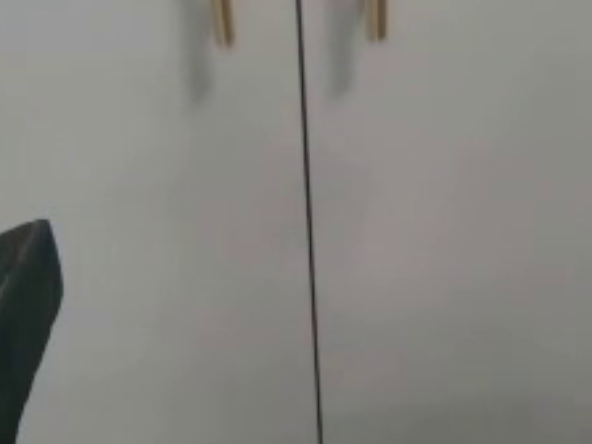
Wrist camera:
Q1. What distance separates the cabinet doors @ 537,196 from the spot at pixel 590,418?
A1. 257 millimeters.

Q2. What distance separates the spot at pixel 479,437 from the spot at pixel 381,170?
A2. 302 millimeters.

Q3. What distance separates the spot at pixel 440,384 from the spot at pixel 225,91?
A3. 312 millimeters.

Q4. What distance separates the spot at pixel 77,265 from the spot at pixel 445,344?
A4. 279 millimeters.

Q5. The spot at pixel 445,344 — depth?
A5. 653 millimeters.

Q6. What's the z-distance of the spot at pixel 440,384 from the camera?
A6. 682 millimeters.

Q7. Depth check: which is nearer the camera, the spot at pixel 479,437 or the spot at pixel 225,91?
A7. The spot at pixel 225,91.

